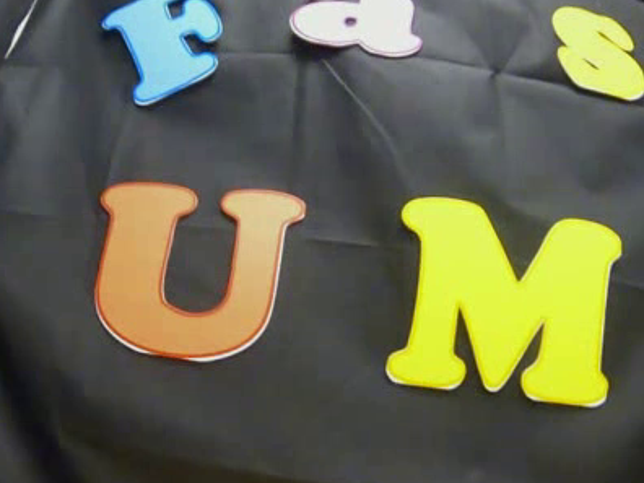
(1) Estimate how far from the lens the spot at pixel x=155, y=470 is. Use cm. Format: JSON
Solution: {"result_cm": 61.2}
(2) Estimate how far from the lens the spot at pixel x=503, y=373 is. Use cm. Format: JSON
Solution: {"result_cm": 64.8}
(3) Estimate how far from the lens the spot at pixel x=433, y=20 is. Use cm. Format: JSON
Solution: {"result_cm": 82.8}
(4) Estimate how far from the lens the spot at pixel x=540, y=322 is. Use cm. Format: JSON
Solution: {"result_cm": 66.0}
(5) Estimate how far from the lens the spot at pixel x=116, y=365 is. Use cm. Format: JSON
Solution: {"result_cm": 64.8}
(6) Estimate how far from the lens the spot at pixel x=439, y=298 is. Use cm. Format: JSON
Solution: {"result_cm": 68.4}
